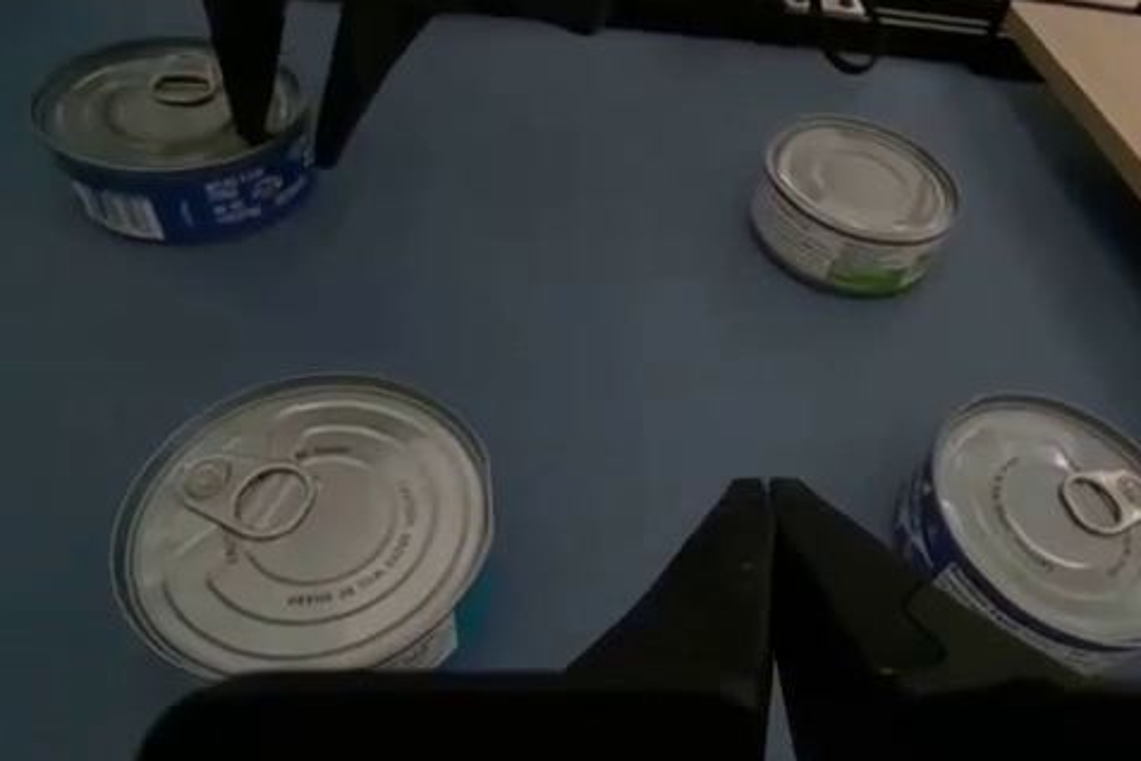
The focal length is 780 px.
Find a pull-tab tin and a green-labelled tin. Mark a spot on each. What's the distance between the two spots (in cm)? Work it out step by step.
Pull-tab tin: at (302, 527), depth ≈ 18.8 cm
Green-labelled tin: at (862, 199), depth ≈ 31.5 cm
Difference across the image ≈ 19.7 cm
Depth difference = 31.5 − 18.8 = 12.7 cm
Straight-line distance = √(difference across the image² + depth difference²) = √(19.7² + 12.7²) = 23.4 cm
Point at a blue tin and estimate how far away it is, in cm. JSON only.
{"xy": [1063, 527], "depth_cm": 23.0}
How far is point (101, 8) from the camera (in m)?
0.36
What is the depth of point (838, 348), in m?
0.30
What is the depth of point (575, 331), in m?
0.28
